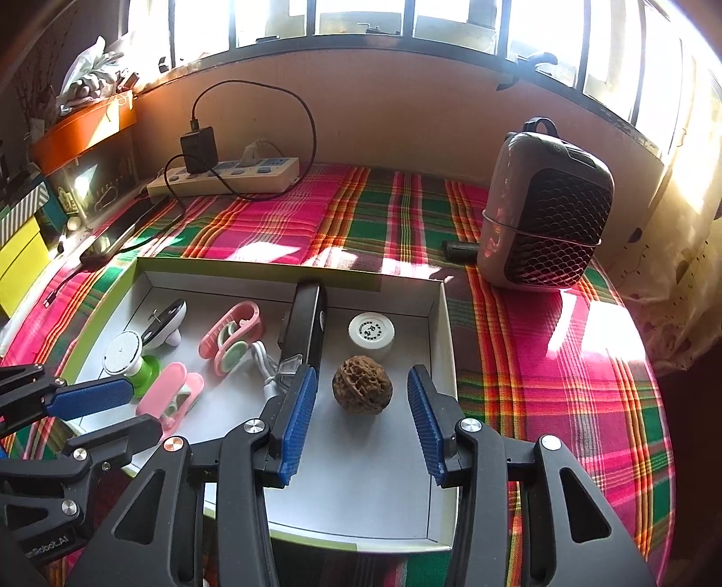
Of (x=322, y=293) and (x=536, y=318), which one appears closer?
(x=322, y=293)

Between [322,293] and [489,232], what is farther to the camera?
[489,232]

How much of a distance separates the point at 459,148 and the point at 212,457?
443 millimetres

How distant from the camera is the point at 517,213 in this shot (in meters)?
0.163

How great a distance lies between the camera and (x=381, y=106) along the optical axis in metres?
0.327

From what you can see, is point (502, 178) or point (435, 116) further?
point (435, 116)

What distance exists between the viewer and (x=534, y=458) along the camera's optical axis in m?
0.062

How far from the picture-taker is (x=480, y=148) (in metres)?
0.341

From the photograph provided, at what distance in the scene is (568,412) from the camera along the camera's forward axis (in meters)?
0.139

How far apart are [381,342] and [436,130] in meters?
0.346

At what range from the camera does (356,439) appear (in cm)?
13.3

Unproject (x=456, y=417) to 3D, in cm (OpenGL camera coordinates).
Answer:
(3.2, -3.8, -8.2)

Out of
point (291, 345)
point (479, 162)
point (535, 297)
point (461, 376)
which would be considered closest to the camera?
point (291, 345)

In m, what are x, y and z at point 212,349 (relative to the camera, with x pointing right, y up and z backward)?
(-0.092, -0.029, -0.155)

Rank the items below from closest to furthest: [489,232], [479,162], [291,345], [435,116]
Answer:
[291,345] → [489,232] → [435,116] → [479,162]

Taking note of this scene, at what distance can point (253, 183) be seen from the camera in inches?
12.36

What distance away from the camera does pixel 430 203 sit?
1.051 ft

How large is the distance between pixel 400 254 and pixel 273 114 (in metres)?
0.325

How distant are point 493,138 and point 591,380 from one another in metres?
0.349

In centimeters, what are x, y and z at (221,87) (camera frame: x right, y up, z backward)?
(-22.7, 35.6, -31.3)

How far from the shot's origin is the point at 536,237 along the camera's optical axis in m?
0.168

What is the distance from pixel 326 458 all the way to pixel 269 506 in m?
0.041

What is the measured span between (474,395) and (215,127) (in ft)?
1.727
